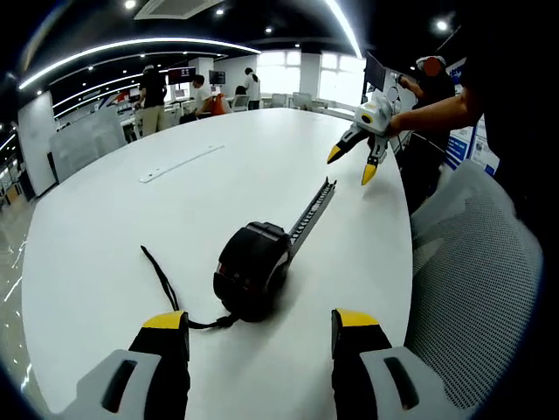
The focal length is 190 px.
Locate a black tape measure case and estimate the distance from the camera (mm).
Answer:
(251, 267), 137 mm

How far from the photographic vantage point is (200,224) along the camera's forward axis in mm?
282

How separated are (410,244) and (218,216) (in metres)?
0.347

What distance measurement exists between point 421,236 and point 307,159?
0.375 metres

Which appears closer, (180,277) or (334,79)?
(180,277)

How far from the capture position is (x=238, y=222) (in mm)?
291

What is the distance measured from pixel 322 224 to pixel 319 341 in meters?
0.186

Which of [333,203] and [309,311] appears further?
[333,203]

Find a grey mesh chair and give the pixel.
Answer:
[476, 290]

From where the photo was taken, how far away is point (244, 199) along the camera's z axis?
13.34 inches

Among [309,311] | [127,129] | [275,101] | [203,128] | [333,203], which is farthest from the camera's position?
[275,101]

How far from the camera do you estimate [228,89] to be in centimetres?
497.8

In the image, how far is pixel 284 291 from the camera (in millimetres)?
205

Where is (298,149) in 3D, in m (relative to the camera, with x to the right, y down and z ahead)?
(0.094, -0.242, 0.585)

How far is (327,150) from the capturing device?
0.604m

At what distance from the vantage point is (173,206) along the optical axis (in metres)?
0.316

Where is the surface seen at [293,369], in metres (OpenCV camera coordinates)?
(0.022, 0.142, 0.136)

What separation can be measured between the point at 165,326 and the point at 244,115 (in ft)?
4.248

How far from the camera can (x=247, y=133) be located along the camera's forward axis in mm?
720
